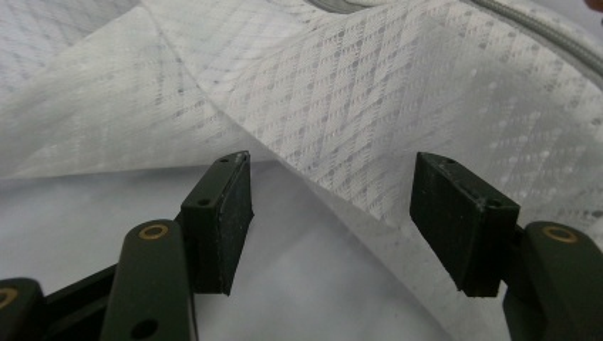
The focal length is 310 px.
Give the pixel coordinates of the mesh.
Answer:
[370,107]

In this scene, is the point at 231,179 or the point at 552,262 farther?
the point at 231,179

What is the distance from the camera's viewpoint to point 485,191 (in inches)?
3.01

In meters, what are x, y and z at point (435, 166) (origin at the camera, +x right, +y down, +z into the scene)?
(0.040, -0.001, 0.092)

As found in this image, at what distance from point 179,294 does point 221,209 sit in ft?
0.081

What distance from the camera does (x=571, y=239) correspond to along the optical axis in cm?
6.5

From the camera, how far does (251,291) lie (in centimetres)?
12.7

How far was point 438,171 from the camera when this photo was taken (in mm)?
90

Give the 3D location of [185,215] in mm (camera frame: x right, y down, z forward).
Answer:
(-27, 10, 72)

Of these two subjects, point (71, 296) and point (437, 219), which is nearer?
point (71, 296)

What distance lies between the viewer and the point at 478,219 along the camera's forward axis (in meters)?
0.071

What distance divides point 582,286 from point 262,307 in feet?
0.337

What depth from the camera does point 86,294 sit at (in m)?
0.063

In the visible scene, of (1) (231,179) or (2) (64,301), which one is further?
(1) (231,179)

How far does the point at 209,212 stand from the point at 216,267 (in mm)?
14

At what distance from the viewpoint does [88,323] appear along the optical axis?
6.0cm

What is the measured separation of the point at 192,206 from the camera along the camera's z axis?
0.071 meters
